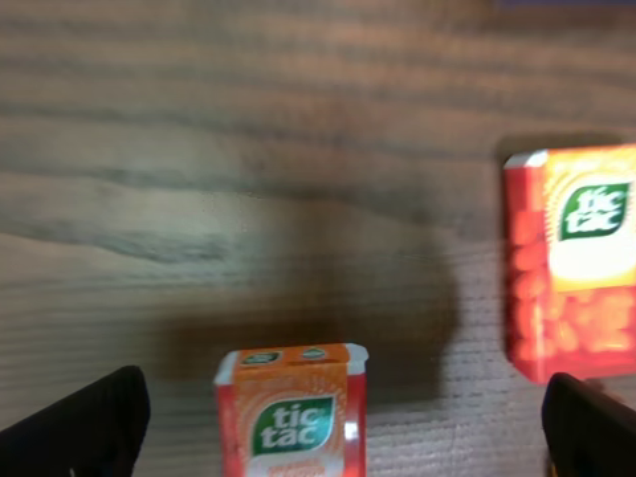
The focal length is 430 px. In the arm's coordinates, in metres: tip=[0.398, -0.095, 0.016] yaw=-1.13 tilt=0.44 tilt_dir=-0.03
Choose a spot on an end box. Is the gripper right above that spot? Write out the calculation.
End box: at (290, 414)
Spot straight below the gripper: (331, 378)
Gap right in the picture ≈ -0.011 m
Gap up in the picture ≈ -0.009 m
Picture right, in the arm's axes = (cos(yaw), sin(yaw)) = (cos(-1.13), sin(-1.13)) = (0.427, -0.904)
Picture up, in the arm's axes = (-sin(yaw), cos(yaw)) = (0.904, 0.427)
Move = gap right · picture right + gap up · picture up = -0.011 · (0.427, -0.904) + (-0.009) · (0.904, 0.427) = (-0.013, 0.006) m
Target = tip + move = (0.398, -0.095) + (-0.013, 0.006) = (0.385, -0.089) m
Distance to move = √((-0.013)² + 0.006²) = 0.014 m
Lined up (within 0.02 m)? 0.014 < 0.02, so yes
